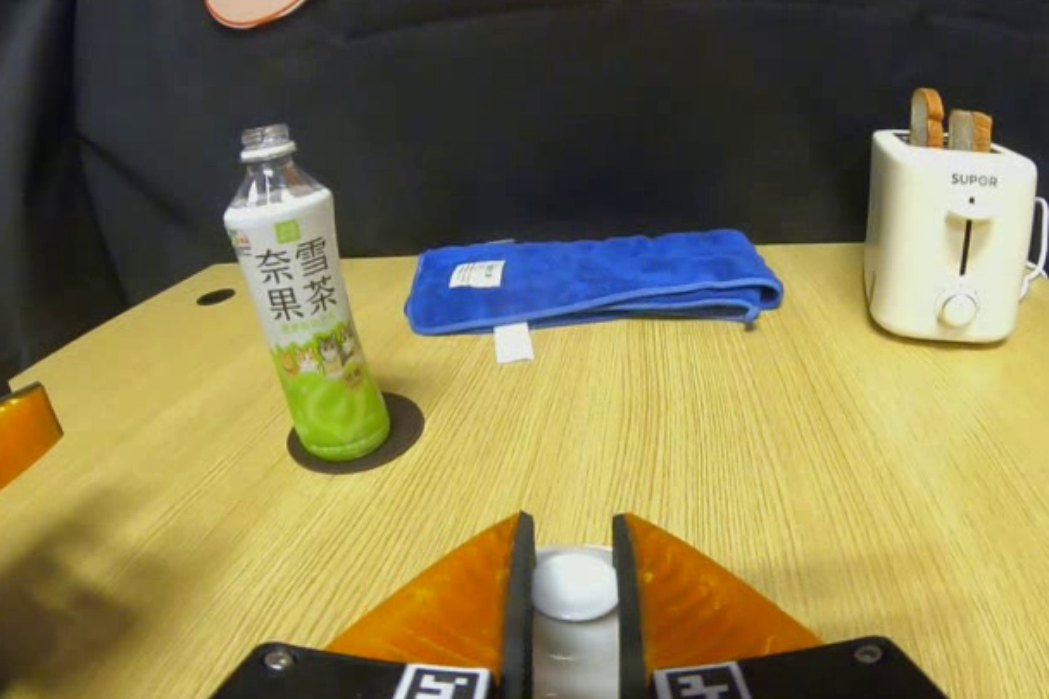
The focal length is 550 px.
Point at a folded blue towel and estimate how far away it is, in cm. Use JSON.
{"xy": [594, 280], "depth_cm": 52.2}
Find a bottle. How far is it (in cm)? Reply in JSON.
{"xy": [307, 309], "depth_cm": 27.5}
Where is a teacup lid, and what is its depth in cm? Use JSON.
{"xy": [575, 591], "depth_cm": 11.7}
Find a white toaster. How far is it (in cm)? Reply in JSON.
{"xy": [953, 235], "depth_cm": 33.2}
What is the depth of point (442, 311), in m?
0.514
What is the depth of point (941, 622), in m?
0.138
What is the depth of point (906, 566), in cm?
17.5
